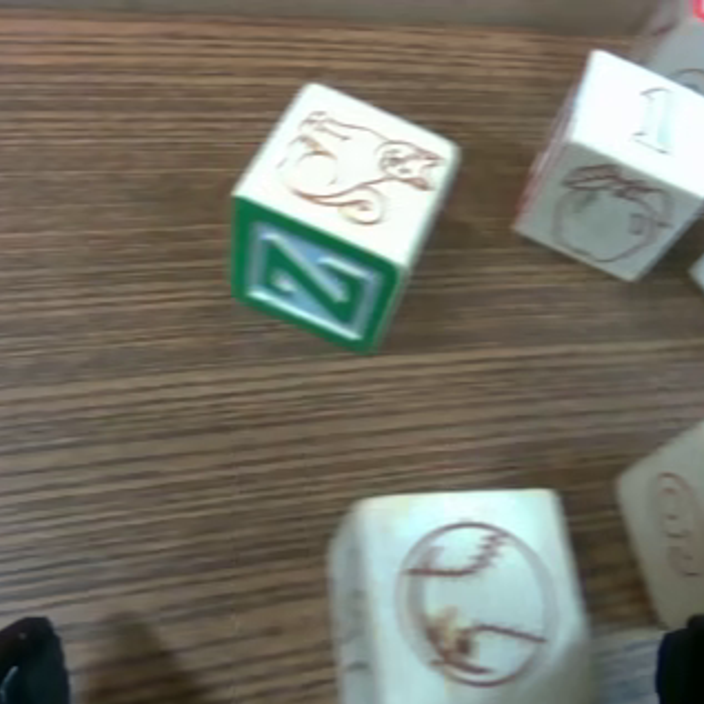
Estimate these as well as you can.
Query: If I tell a helper to swap the stray cube located at (x=454, y=587) with the green-faced cube located at (x=340, y=192), in which direction would they carry the green-faced cube located at (x=340, y=192) across the image, right or left?
A. left
B. right
Result: B
Query: If the camera image were flipped horizontally, on which side of the stray cube located at (x=454, y=587) would the green-faced cube located at (x=340, y=192) appear, right or left?
A. right
B. left
Result: A
